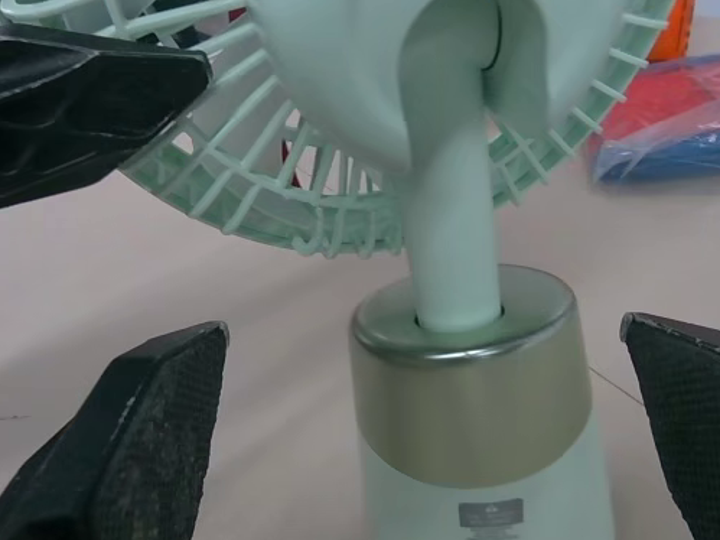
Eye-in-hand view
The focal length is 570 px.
From the lens, the point at (691, 380) is about 7.7cm away.
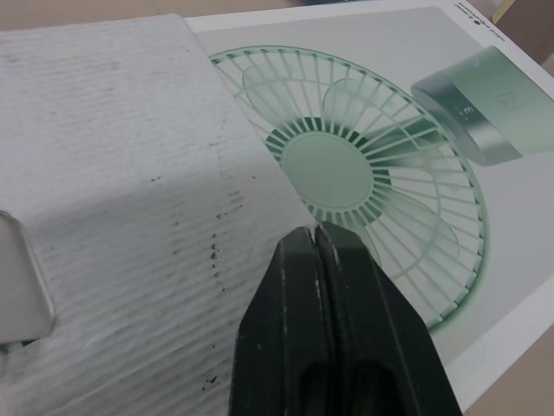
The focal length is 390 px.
From the lens, the point at (444, 68) is about 16.7cm away.
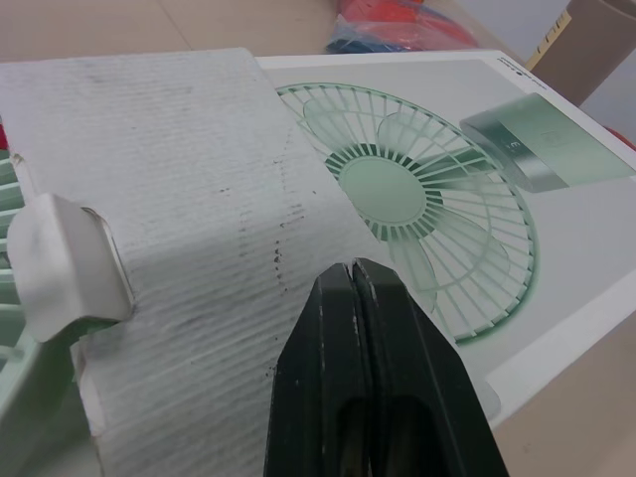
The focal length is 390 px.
From the lens, the point at (457, 82) is about 18.3cm away.
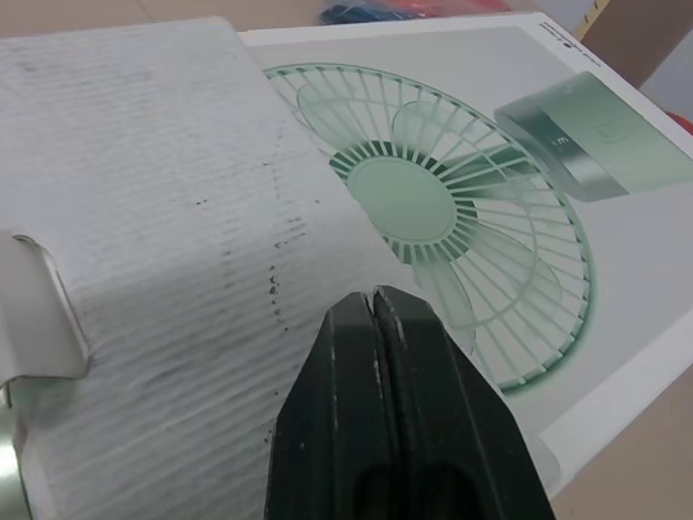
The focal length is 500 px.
From the lens, the point at (121, 176) is about 10.8cm away.
